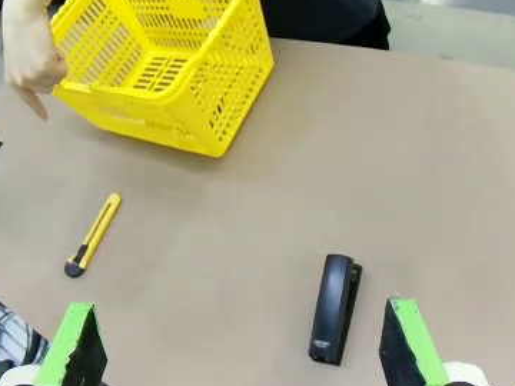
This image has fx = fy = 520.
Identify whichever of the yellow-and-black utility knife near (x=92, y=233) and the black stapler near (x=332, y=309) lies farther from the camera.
The yellow-and-black utility knife

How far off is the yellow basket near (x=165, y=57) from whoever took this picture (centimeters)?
About 93.3 centimeters

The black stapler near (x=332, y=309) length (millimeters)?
About 115 millimeters

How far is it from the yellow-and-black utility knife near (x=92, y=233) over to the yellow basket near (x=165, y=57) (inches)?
About 13.9 inches

